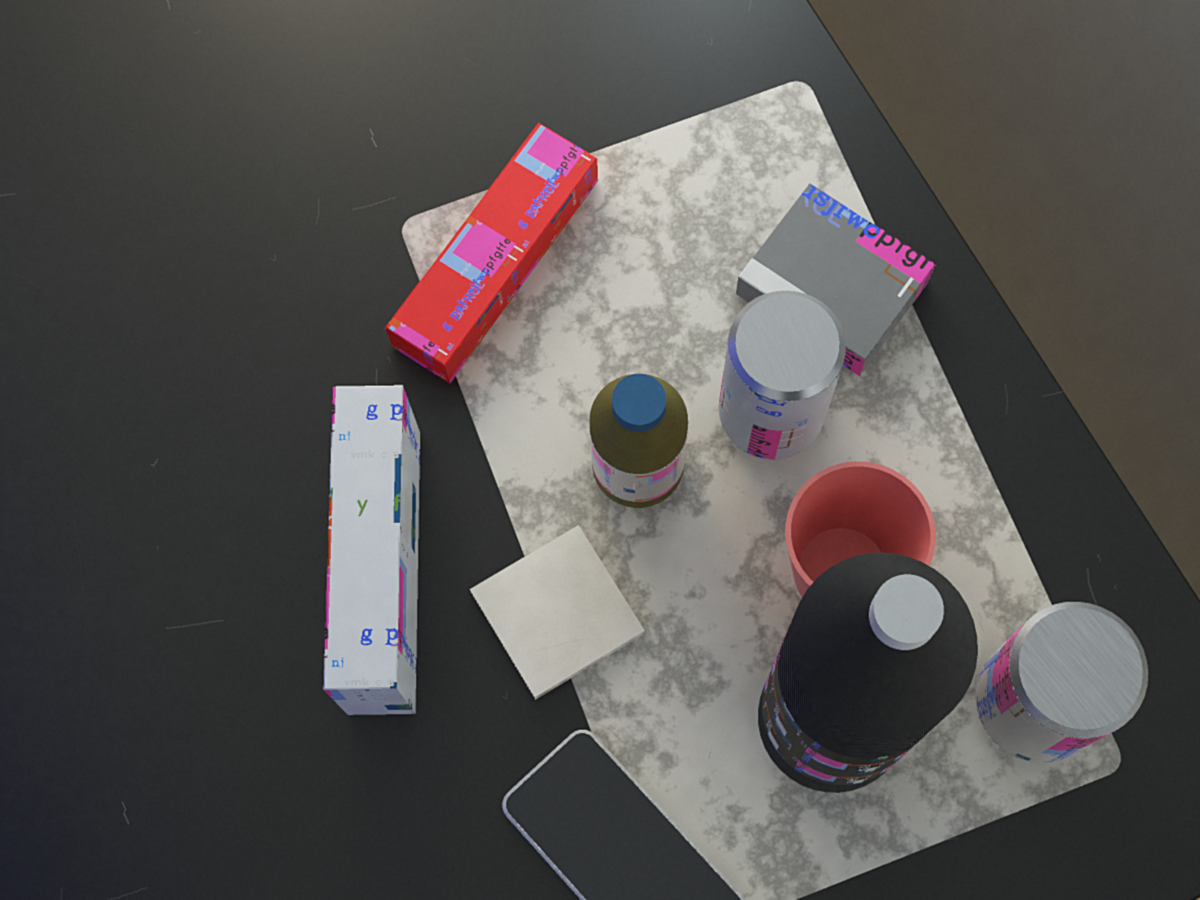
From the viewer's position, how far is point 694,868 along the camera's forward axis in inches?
41.36

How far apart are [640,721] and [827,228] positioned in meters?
0.327

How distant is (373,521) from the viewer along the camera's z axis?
1.028 metres

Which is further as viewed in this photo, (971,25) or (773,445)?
(971,25)

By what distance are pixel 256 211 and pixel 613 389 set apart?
0.978ft

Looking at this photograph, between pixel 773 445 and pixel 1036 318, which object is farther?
pixel 1036 318

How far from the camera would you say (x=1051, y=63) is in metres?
1.645

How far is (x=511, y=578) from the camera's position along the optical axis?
1.102 m

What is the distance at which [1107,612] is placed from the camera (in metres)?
0.990

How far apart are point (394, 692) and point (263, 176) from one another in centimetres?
37.5

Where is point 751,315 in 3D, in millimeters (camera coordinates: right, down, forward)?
(85, -76, 1027)

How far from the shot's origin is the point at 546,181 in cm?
114.9

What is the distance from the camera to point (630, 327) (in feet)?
3.795

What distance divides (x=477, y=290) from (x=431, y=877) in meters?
0.354

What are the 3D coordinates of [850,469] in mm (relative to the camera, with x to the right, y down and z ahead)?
(142, 11, 1033)

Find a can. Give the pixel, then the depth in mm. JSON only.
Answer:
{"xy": [780, 373], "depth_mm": 1017}

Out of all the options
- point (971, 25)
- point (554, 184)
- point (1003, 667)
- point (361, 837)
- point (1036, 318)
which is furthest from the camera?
point (1036, 318)

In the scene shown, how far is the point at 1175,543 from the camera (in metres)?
1.909
